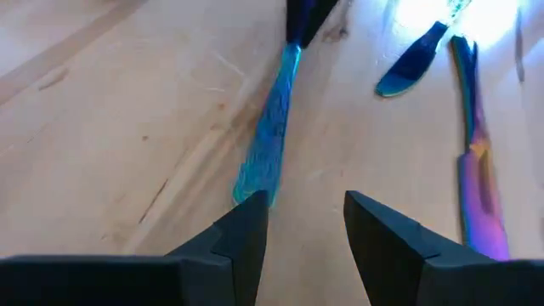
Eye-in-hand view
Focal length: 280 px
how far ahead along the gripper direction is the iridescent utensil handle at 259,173 The iridescent utensil handle at 259,173: 23mm.
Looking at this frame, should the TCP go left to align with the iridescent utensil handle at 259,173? yes
